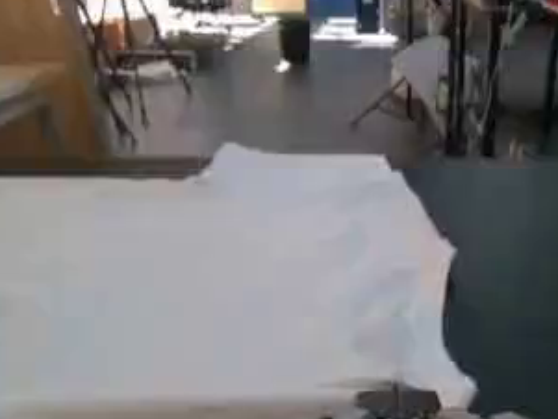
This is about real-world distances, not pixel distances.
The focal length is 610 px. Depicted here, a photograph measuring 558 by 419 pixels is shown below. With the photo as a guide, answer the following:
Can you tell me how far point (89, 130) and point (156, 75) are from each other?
3.90 meters

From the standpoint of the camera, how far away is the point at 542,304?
0.39 meters

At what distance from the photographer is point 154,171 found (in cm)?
70.7

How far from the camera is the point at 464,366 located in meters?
0.34

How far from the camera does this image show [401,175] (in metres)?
0.63

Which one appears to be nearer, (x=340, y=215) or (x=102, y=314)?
(x=102, y=314)

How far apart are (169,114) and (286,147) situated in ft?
3.59

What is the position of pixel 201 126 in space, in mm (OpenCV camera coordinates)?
(-457, -495, 3840)

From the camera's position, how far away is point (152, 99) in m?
4.53

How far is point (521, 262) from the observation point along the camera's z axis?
0.44 metres

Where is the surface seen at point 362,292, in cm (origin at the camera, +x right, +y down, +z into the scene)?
(5.6, 5.5, 39.6)

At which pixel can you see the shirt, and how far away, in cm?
(121, 303), 41.7 cm

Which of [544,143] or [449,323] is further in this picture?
[544,143]

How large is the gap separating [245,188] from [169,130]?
3.27 meters

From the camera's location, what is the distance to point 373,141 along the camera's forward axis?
3382mm

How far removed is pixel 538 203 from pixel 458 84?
2.17 metres

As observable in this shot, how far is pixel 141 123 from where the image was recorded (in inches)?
157.23

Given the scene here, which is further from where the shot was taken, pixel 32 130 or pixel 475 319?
pixel 32 130
